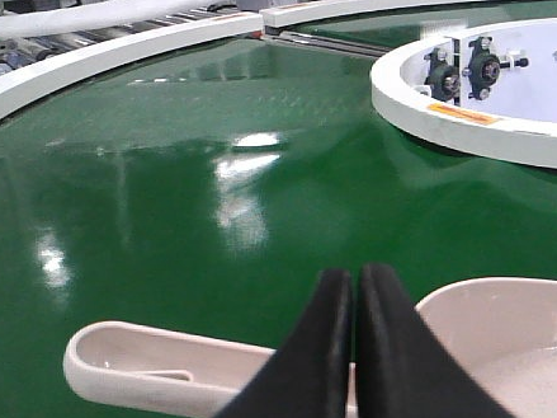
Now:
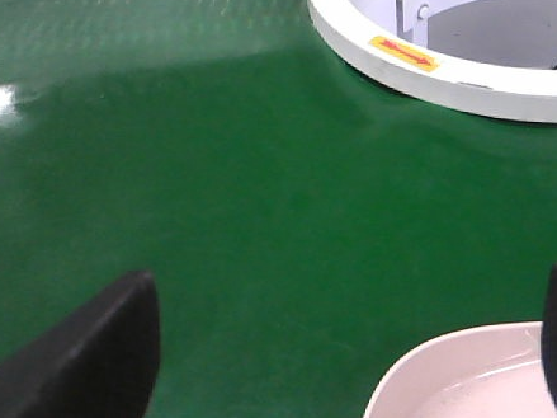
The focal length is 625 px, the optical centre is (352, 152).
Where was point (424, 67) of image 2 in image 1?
[481, 122]
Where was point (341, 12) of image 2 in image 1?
[402, 91]
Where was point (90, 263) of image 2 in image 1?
[138, 254]
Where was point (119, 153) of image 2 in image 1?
[182, 184]
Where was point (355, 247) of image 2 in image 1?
[407, 253]
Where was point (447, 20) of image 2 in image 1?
hidden
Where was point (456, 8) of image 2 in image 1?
hidden
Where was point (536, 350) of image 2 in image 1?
out of view
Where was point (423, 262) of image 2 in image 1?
[479, 266]
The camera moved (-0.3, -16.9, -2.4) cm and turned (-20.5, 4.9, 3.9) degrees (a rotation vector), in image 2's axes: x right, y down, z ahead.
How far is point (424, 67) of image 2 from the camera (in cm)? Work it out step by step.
In image 1: (481, 122)
Lens distortion: small
Without the rotation = (481, 122) rotated by (20.5, -4.9, -3.9) degrees = (424, -122)
Disparity in y = -122 − 67 = -189 px
Pixels from centre = -122 − 152 = -274 px
Depth = (focal length × move down − pixels from centre × move ahead) / disparity = (625 × (-16.9) − (-274) × (-2.4)) / (-189) = (-10562.5 − 657.6) / (-189) = -11220.1 / (-189) = 59.4 cm
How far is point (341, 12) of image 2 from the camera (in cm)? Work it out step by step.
In image 1: (402, 91)
Lens distortion: small
Without the rotation = (402, 91) rotated by (20.5, -4.9, -3.9) degrees = (337, -155)
Disparity in y = -155 − 12 = -167 px
Pixels from centre = -155 − 152 = -307 px
Depth = (focal length × move down − pixels from centre × move ahead) / disparity = (625 × (-16.9) − (-307) × (-2.4)) / (-167) = (-10562.5 − 736.8) / (-167) = -11299.3 / (-167) = 67.7 cm
